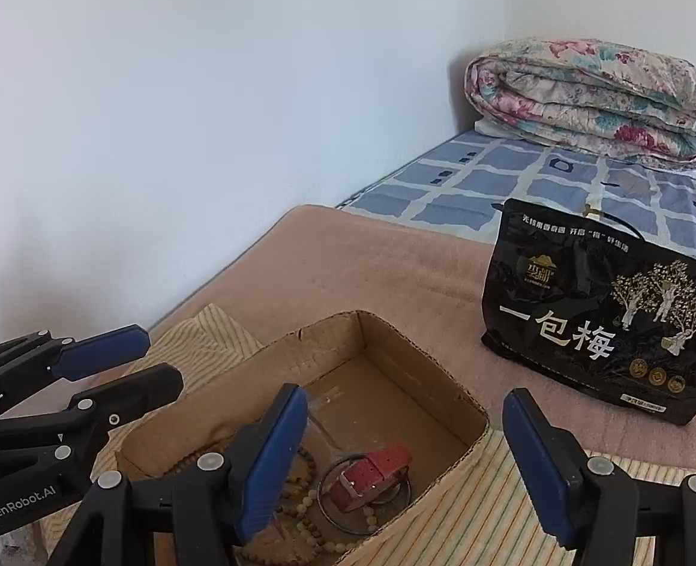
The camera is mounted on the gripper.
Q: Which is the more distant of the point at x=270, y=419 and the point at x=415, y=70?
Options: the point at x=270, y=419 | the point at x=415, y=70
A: the point at x=415, y=70
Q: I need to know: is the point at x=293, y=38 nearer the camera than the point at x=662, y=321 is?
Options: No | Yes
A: No
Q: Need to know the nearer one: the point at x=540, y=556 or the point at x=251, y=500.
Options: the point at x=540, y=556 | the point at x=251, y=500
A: the point at x=251, y=500
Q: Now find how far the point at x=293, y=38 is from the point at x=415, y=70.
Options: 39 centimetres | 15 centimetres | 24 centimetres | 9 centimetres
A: 39 centimetres
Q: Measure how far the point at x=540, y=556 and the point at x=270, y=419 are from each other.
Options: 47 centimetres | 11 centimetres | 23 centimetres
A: 23 centimetres
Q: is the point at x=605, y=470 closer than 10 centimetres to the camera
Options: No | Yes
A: Yes
